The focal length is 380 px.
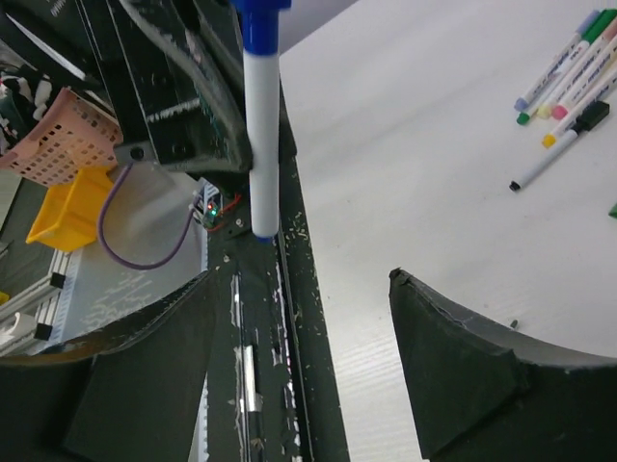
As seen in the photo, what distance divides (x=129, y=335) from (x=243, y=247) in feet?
1.385

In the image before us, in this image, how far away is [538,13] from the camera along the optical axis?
16.56 inches

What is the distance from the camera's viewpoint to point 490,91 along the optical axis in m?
0.409

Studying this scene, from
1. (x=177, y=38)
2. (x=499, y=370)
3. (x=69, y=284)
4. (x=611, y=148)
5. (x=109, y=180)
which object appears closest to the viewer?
(x=499, y=370)

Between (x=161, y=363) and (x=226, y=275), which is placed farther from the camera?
(x=226, y=275)

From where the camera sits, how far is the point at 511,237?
328 mm

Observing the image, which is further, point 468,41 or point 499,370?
point 468,41

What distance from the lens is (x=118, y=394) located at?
69 mm

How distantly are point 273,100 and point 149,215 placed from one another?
2.131 feet

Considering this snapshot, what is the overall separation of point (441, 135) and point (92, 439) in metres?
0.424

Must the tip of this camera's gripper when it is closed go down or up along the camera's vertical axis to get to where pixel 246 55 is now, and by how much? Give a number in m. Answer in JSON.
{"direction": "up", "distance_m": 0.061}

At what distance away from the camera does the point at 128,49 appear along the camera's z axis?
0.148m

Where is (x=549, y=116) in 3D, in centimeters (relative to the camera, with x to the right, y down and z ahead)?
(23.1, -11.1, 35.8)

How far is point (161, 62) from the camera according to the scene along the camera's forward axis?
153 millimetres

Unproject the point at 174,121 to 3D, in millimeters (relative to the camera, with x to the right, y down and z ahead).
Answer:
(-57, -47, 160)

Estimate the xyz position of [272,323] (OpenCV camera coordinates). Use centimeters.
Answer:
(-4.1, 10.4, 42.5)

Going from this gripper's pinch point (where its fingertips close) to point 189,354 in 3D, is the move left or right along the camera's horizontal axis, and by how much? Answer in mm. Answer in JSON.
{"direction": "left", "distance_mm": 33}

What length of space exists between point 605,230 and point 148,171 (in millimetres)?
743

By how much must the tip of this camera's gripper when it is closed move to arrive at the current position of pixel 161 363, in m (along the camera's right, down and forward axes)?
(-0.033, 0.014, -0.060)

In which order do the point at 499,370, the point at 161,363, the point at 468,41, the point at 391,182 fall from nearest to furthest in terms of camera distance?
the point at 499,370, the point at 161,363, the point at 391,182, the point at 468,41

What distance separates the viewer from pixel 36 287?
75.1cm

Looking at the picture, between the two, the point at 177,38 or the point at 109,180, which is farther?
the point at 109,180

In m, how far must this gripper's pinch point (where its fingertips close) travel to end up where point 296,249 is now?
0.327

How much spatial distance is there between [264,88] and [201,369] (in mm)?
88

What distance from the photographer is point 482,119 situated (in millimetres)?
398

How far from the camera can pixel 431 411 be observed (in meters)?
0.100

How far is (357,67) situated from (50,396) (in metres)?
0.580
